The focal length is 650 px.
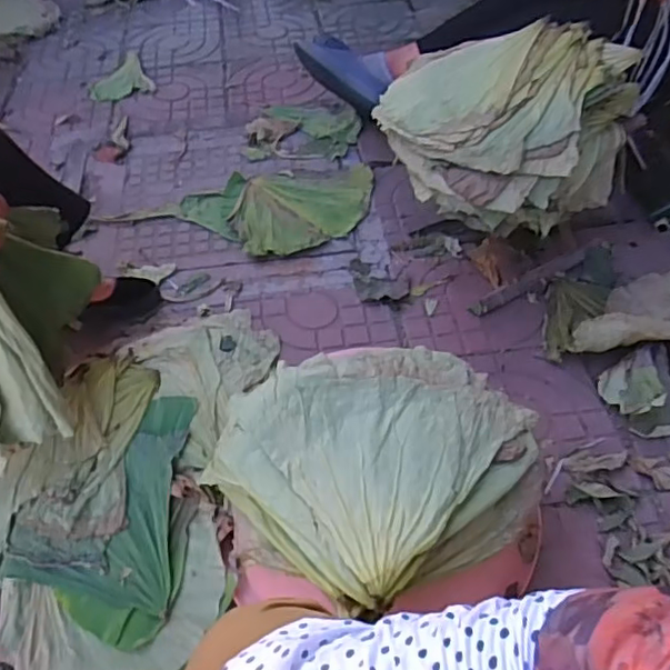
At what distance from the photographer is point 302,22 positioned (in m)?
2.228

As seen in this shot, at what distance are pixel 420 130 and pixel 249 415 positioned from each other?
564 mm

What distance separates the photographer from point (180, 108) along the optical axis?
1.882m

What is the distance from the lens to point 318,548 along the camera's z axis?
0.697 m

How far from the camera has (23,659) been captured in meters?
0.850

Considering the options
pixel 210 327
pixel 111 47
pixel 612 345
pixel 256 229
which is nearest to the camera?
pixel 612 345

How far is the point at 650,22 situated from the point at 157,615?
1233 mm

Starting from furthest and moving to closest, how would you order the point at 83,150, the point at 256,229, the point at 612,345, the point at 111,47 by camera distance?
the point at 111,47 → the point at 83,150 → the point at 256,229 → the point at 612,345

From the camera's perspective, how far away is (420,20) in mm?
2162

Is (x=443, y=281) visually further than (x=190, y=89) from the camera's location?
No

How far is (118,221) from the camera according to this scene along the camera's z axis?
1.533 m

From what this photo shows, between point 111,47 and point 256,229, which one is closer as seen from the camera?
point 256,229

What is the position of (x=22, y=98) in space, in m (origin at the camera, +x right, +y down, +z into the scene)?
(-0.939, -0.711, 1.969)

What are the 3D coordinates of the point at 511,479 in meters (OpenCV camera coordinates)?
(0.215, 0.176, 0.780)

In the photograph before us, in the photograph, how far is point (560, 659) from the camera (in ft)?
0.938

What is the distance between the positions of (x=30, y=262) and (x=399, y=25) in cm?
167.4

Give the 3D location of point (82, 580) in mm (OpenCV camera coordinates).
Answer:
(-355, 346, 899)

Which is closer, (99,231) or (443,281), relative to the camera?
(443,281)

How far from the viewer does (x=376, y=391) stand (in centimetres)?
86.6

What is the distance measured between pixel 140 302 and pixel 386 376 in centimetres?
65.2

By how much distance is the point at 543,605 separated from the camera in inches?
12.60

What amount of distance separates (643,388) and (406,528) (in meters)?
0.547

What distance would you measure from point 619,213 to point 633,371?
1.579ft
